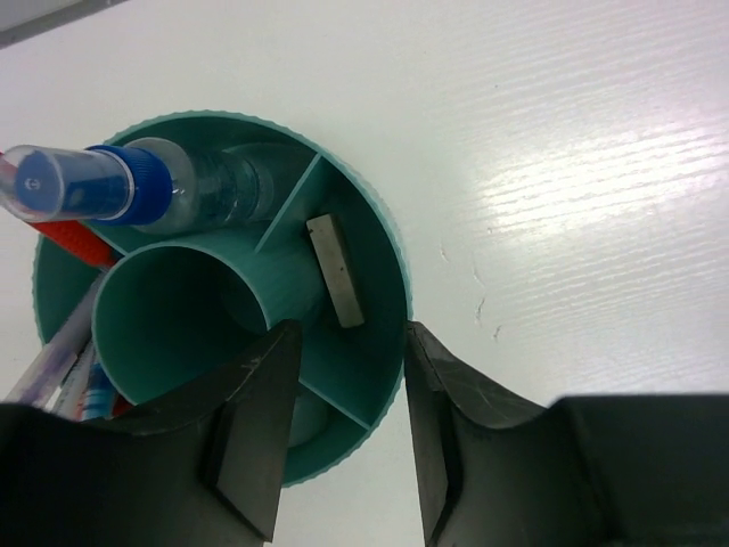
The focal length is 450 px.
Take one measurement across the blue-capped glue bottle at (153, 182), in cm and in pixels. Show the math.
True size ≈ 3.1 cm
Edges: (151, 232), (155, 138)
Size in pixels = √((155 − 151)² + (232 − 138)²) = 94 px
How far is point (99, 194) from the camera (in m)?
0.112
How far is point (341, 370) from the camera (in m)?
0.194
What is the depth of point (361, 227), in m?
0.219
